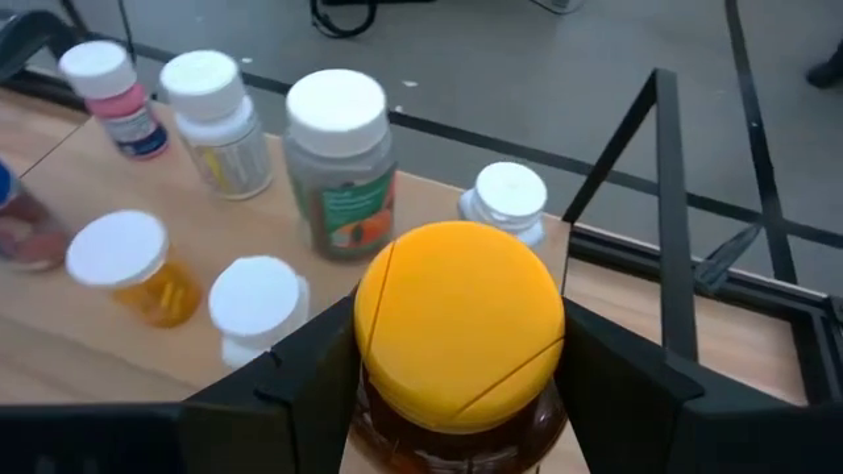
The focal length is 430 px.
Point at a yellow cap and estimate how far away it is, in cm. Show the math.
Pixel: (461, 317)
Opposite edges: (459, 221), (459, 432)
Size in the image = 432 - 221 = 211 px
Physical size: about 4.7 cm
Depth = focal length * physical size / size in the image = 430 * 4.7 / 211 = 9.6 cm
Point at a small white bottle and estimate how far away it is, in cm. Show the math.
Pixel: (217, 123)
Opposite edges: (191, 51), (246, 198)
Size in the image = sqrt((246 - 191)^2 + (198 - 51)^2) = 157 px
Physical size: about 10.2 cm
Depth = focal length * physical size / size in the image = 430 * 10.2 / 157 = 27.9 cm
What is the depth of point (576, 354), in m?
0.088
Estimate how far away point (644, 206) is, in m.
1.513
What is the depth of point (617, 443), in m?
0.074
